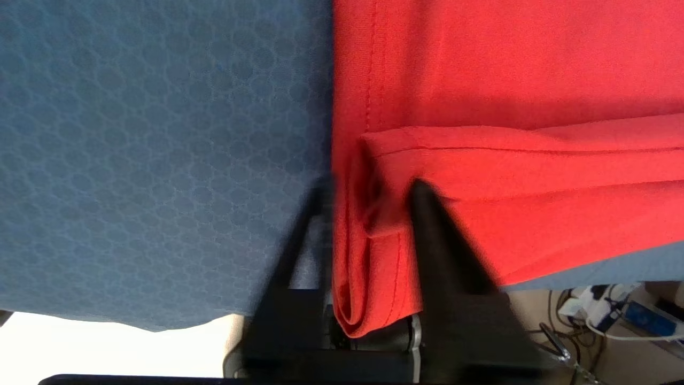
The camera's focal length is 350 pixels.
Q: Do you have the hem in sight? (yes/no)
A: Yes
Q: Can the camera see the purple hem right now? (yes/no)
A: No
